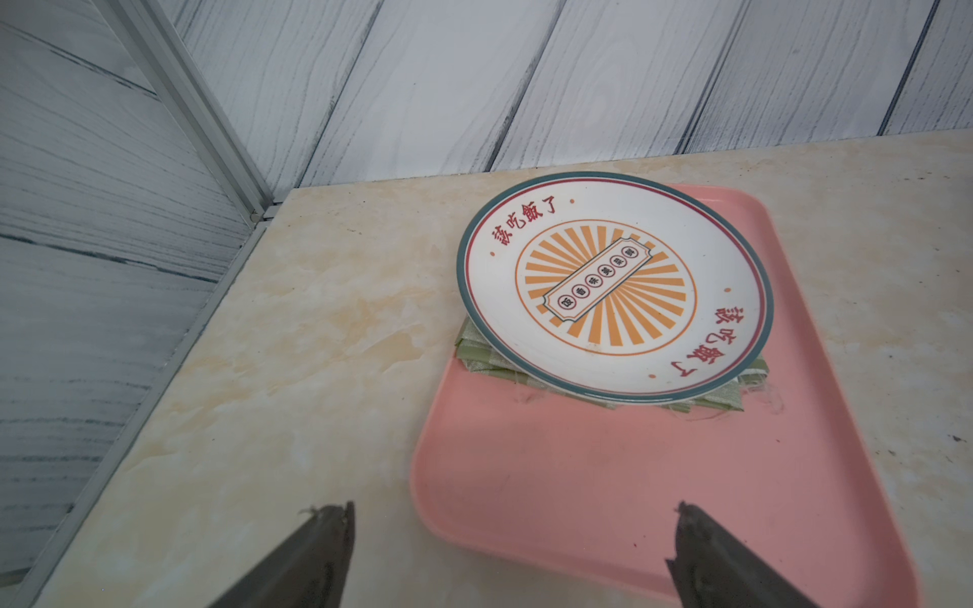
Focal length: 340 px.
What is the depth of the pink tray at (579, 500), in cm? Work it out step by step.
True size ~ 22.2 cm
Edges: (448, 541), (837, 378)
Size in pixels = sqrt((837 - 448)**2 + (541 - 378)**2) = 422 px
Distance from the camera = focal length * true size / size in pixels = 340 * 22.2 / 422 = 17.9 cm
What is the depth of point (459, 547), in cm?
15.9
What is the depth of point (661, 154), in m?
0.397
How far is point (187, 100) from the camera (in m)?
0.333
